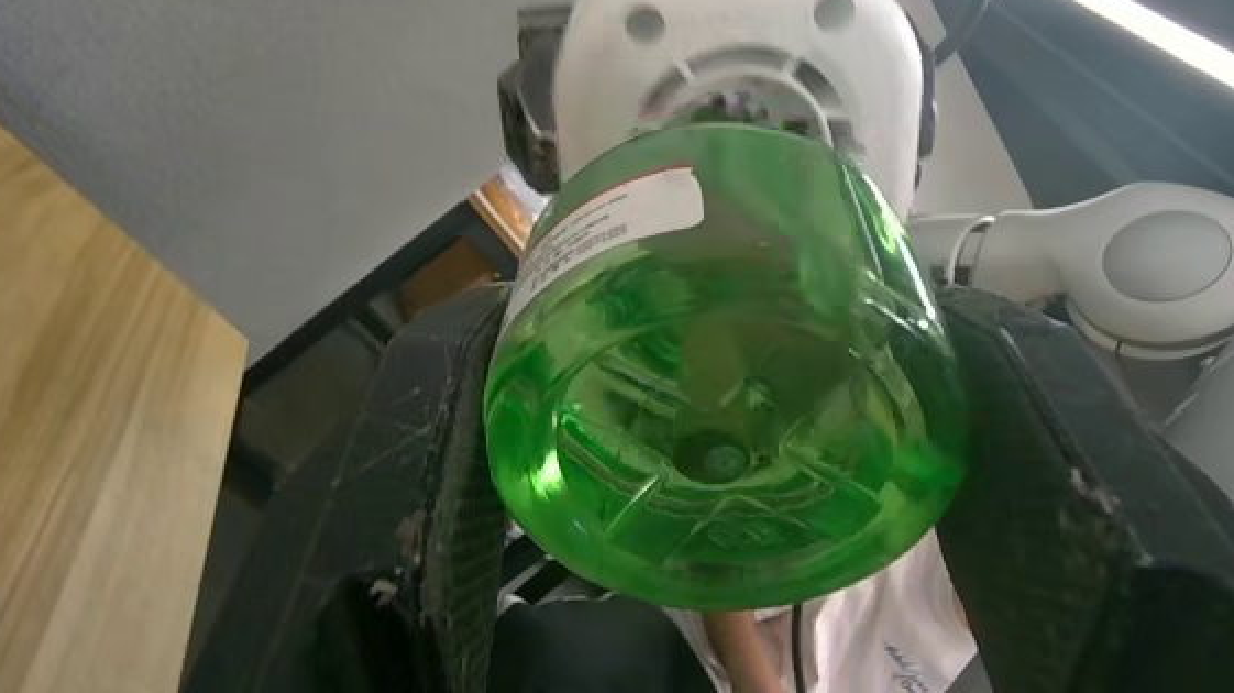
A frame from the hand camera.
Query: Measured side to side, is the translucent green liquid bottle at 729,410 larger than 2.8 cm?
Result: yep
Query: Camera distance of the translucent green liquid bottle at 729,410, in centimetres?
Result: about 7.7 cm
